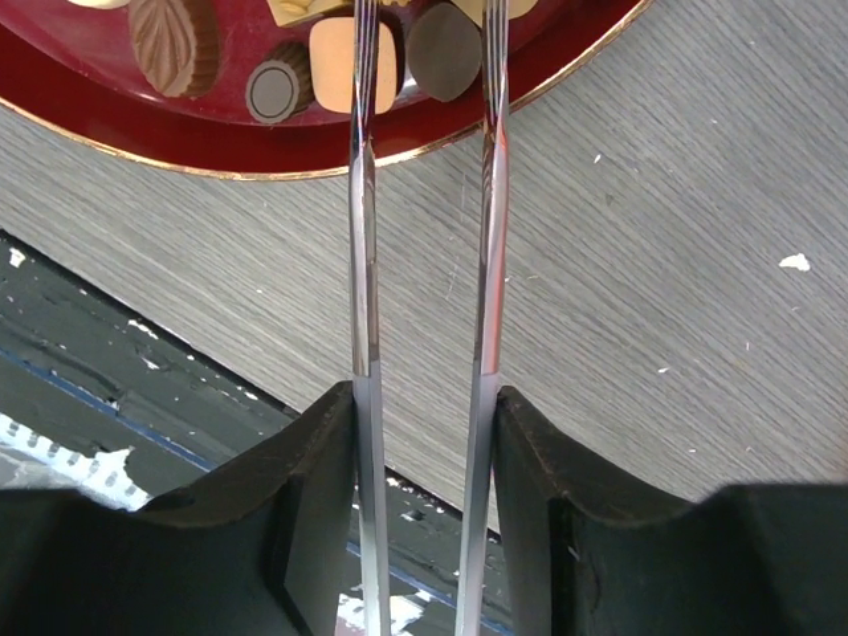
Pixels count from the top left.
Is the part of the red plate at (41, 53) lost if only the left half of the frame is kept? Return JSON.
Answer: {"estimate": "no"}
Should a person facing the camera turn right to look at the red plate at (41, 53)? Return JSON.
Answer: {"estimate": "yes"}
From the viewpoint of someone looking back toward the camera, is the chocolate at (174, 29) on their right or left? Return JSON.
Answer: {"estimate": "right"}
